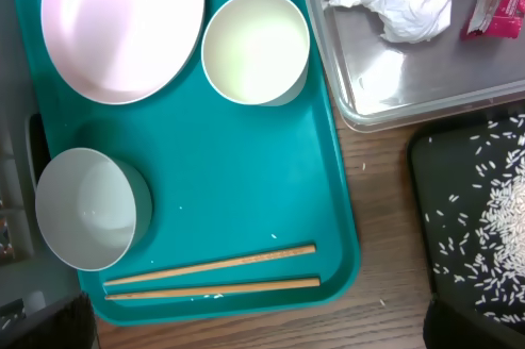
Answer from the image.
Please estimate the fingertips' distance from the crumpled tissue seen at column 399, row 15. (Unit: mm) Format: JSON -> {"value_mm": 246}
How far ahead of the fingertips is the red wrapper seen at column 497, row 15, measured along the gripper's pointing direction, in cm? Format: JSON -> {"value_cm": 18.5}
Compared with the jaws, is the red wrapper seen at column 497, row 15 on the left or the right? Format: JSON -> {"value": "right"}
